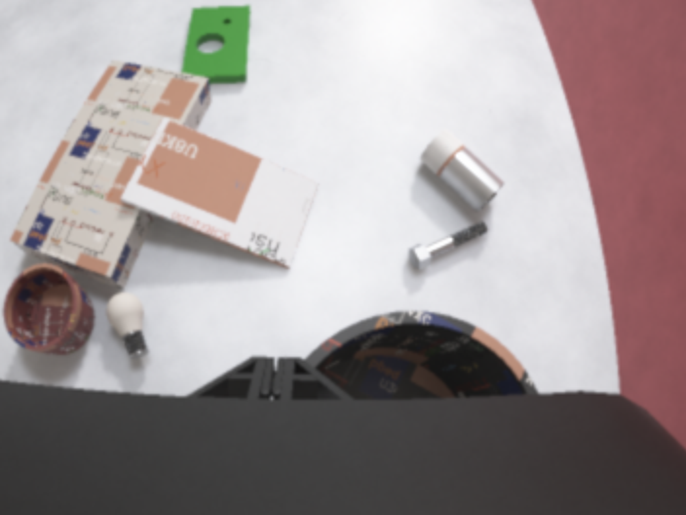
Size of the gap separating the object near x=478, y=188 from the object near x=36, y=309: 0.213 m
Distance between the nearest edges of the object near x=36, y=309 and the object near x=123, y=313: 0.010 m
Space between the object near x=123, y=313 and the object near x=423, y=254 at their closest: 0.152 m
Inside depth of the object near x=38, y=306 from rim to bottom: 0.026 m
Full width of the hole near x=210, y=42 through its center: 0.021 m
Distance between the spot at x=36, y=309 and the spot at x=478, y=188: 0.269 m
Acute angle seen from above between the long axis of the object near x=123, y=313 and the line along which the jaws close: 66°
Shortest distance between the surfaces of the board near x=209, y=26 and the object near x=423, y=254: 0.159 m
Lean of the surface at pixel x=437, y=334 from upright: 1°
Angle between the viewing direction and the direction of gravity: 21°
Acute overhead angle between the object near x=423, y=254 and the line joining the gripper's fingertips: 26°
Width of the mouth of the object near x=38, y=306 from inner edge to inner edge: 0.042 m
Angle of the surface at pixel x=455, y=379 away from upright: 4°
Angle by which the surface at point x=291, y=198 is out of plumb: 75°
